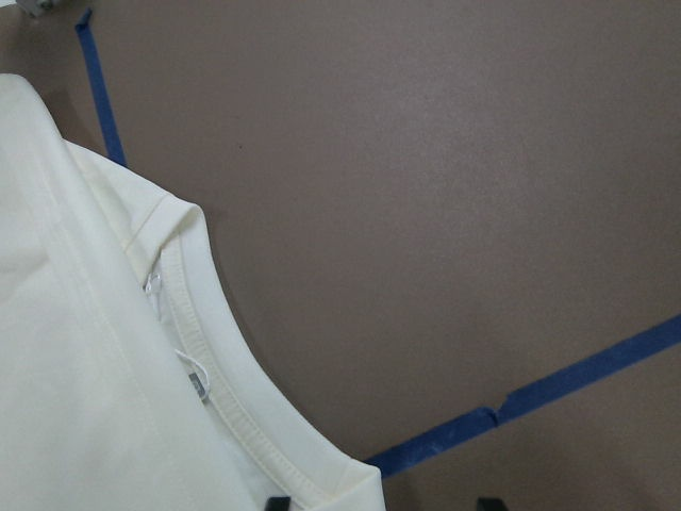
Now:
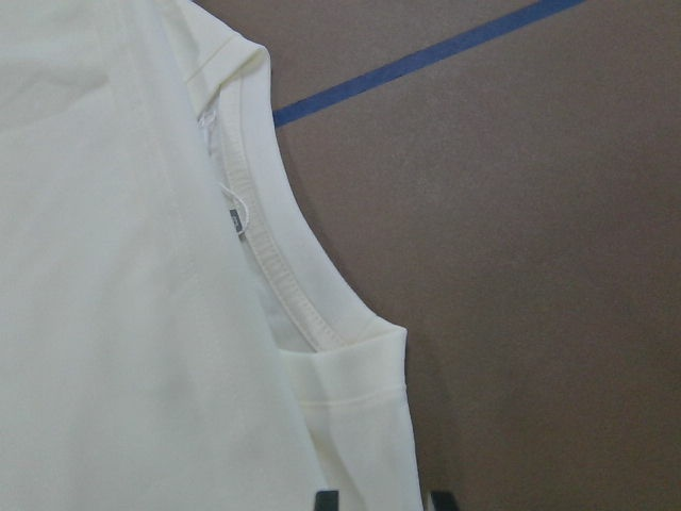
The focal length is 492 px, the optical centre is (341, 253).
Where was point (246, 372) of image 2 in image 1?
out of view
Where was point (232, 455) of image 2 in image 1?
out of view
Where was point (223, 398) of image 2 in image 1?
out of view
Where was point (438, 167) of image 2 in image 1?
out of view
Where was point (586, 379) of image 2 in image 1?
out of view
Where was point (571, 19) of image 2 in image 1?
out of view
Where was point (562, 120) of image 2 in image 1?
out of view
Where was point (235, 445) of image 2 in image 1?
out of view
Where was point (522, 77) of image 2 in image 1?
out of view
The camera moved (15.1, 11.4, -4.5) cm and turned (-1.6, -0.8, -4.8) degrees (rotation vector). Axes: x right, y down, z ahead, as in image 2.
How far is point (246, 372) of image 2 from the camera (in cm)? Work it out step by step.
Match in image 1: out of view, so can't triangulate
Estimated depth ≈ 20.5 cm
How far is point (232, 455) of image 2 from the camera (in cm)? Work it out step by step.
Match in image 1: out of view, so can't triangulate
Estimated depth ≈ 19.5 cm
